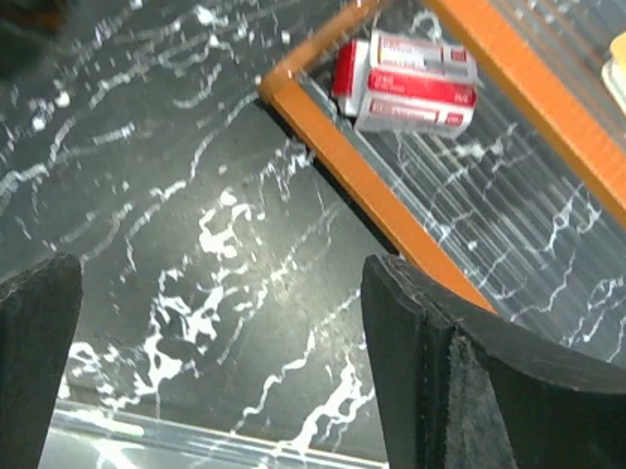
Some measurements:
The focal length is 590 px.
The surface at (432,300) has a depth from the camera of 11.1 centimetres.
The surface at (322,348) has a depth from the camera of 38.6 centimetres.
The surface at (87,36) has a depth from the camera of 36.7 centimetres.
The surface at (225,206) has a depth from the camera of 37.9 centimetres.
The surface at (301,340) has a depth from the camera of 38.4 centimetres.
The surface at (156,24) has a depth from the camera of 37.7 centimetres.
